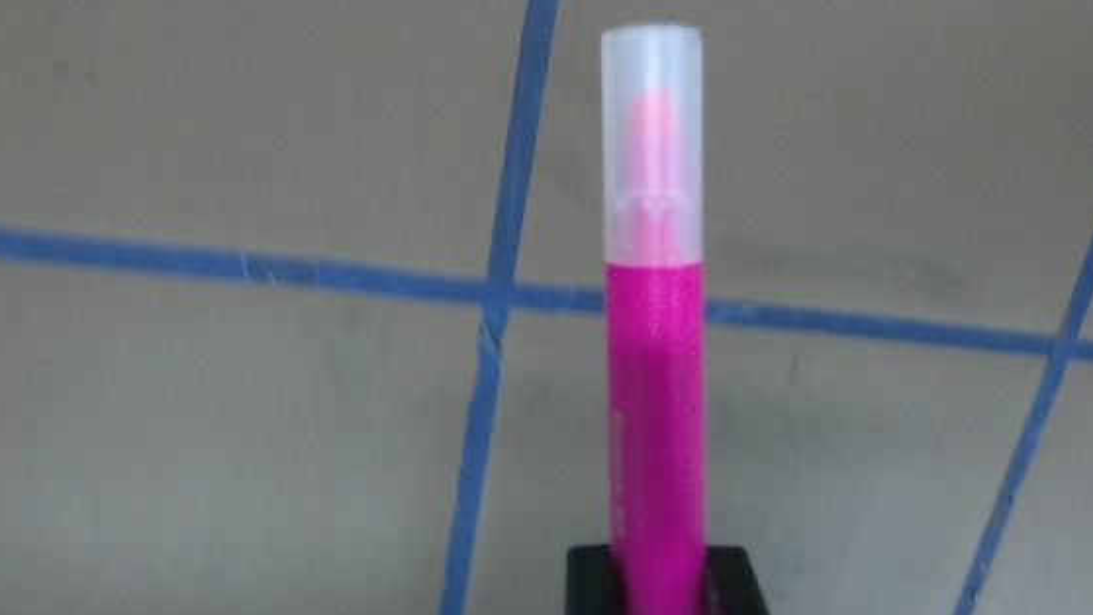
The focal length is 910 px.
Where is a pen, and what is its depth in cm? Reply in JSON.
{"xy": [653, 61], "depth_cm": 14.1}
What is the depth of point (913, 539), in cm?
40.1
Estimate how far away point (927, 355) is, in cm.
36.7
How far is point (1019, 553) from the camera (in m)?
0.416
